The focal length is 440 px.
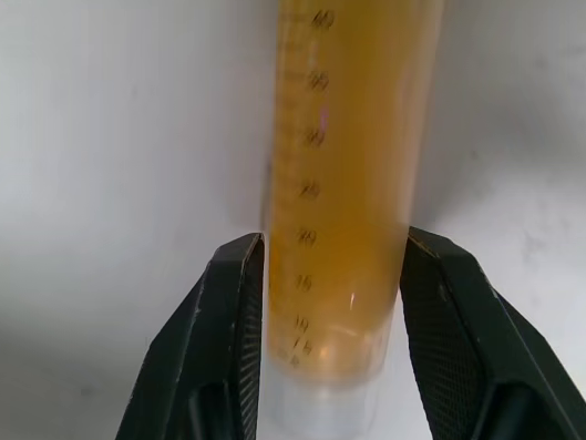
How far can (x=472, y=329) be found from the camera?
0.208ft

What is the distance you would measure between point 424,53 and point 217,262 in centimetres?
4.9

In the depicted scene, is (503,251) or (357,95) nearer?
(357,95)

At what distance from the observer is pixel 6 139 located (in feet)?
0.346

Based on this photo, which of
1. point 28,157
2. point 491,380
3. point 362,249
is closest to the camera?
point 491,380

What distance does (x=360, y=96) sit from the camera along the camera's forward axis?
6.7 centimetres

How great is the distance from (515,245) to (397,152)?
4.7 centimetres

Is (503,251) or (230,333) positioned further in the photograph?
(503,251)

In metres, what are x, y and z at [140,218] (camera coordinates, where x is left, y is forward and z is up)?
(0.039, 0.111, 0.000)

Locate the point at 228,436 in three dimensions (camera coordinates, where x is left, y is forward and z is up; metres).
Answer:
(0.009, 0.064, -0.031)

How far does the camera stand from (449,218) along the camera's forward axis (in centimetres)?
10.0

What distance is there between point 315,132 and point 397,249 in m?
0.029

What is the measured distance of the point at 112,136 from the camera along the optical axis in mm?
101

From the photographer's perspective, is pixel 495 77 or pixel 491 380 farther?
pixel 495 77

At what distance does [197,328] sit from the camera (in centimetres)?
6.5

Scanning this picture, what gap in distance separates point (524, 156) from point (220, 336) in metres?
0.072

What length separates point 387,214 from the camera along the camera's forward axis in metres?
0.079

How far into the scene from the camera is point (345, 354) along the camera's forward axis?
0.091 metres

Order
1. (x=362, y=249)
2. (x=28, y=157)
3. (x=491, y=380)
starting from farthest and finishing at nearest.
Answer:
1. (x=28, y=157)
2. (x=362, y=249)
3. (x=491, y=380)

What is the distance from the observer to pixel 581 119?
0.288 ft

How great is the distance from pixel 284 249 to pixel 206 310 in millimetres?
23

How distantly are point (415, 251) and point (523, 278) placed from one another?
1.56 inches

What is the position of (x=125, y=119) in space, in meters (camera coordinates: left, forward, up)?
(0.038, 0.099, 0.023)
